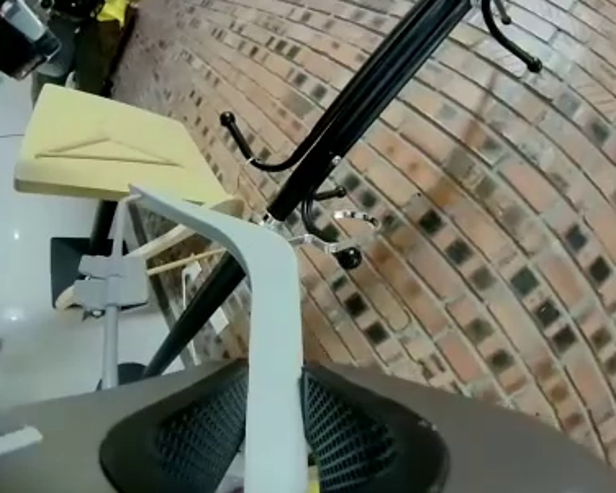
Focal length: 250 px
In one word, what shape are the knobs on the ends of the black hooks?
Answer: Round
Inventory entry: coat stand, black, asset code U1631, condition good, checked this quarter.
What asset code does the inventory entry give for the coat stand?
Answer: The asset code given for the coat stand is U1631.
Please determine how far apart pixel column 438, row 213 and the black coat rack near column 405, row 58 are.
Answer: 32.1 centimetres
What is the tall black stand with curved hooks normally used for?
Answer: It is normally used for hanging coats, hats and bags.
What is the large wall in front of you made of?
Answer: Patterned bricks
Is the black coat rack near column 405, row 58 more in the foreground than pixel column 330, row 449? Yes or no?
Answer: no
